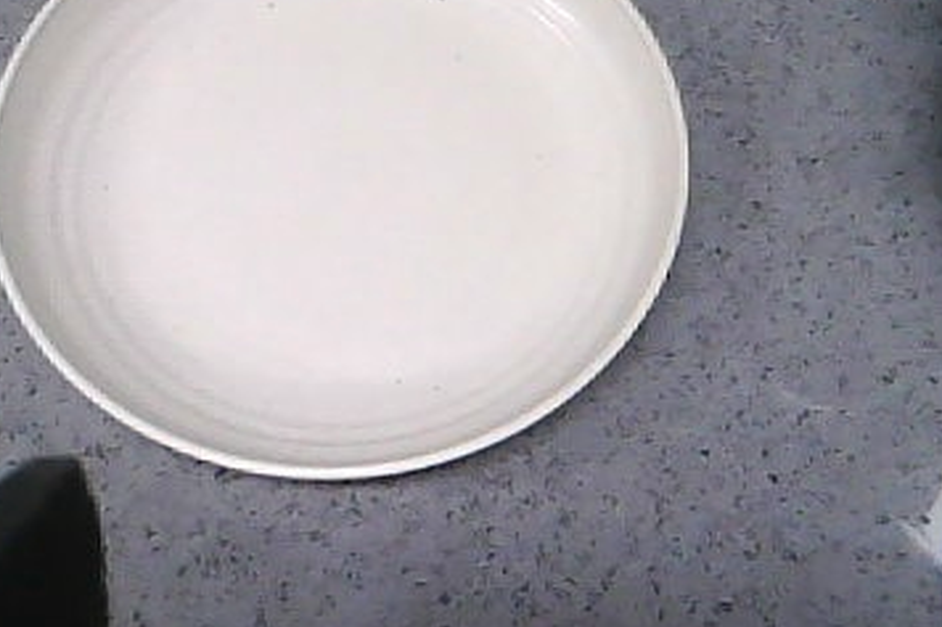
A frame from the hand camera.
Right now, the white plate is two hundred eighty-three millimetres from the gripper tips.
